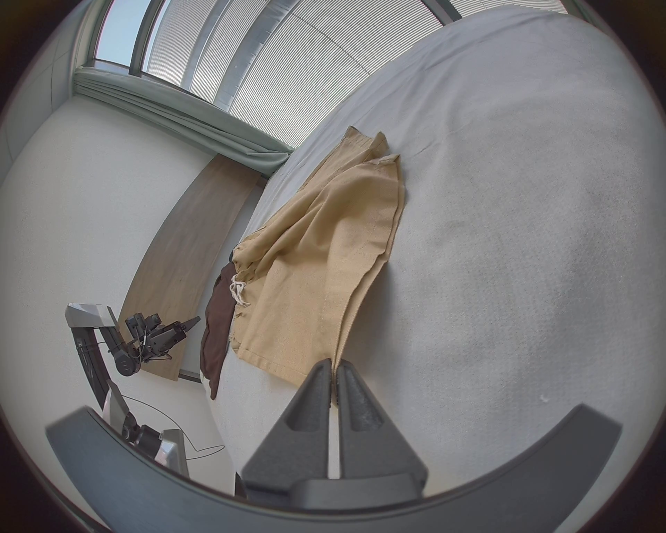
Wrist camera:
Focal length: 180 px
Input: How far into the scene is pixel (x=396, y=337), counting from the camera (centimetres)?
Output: 11.0 cm
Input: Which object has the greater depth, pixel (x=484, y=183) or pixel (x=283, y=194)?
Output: pixel (x=283, y=194)
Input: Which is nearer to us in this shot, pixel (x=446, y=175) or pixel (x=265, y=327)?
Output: pixel (x=446, y=175)
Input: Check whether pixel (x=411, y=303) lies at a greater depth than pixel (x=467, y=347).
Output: yes
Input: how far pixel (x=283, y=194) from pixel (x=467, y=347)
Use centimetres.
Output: 63.1 cm
